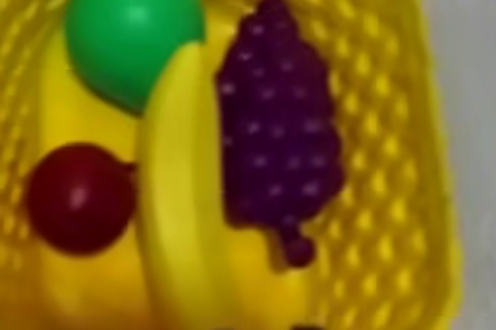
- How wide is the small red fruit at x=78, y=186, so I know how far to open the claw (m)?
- 0.045 m.
